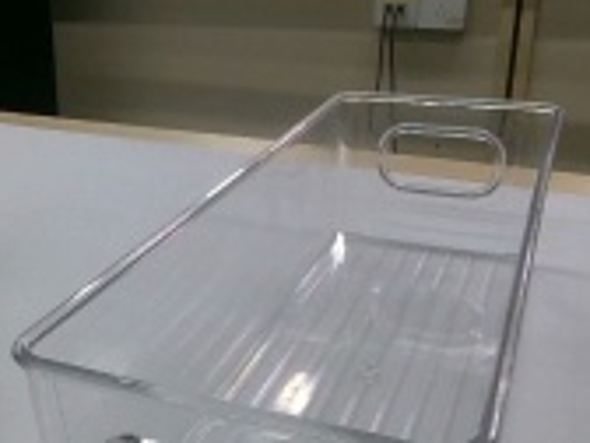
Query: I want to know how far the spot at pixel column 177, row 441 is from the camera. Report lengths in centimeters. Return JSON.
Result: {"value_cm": 15.5}
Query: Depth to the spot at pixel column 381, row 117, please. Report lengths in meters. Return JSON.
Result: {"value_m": 0.367}
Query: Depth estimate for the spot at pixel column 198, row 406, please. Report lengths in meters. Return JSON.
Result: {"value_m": 0.150}
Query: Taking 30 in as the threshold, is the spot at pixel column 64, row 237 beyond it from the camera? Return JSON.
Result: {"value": false}
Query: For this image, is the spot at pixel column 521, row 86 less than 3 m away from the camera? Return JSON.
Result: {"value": true}
